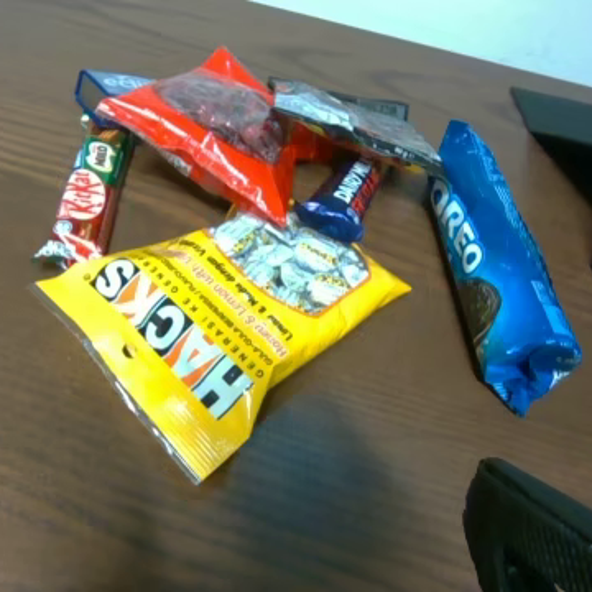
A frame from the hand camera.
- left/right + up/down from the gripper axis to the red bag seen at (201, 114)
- Left 0.9 cm, up 3.4 cm
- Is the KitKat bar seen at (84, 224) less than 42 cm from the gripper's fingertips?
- Yes
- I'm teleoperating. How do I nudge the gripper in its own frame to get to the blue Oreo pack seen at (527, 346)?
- Right 14.4 cm, down 5.6 cm, forward 14.1 cm
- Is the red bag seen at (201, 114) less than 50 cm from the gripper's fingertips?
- Yes
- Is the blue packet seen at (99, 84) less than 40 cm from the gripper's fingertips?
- Yes
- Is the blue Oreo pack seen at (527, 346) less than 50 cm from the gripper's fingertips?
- Yes
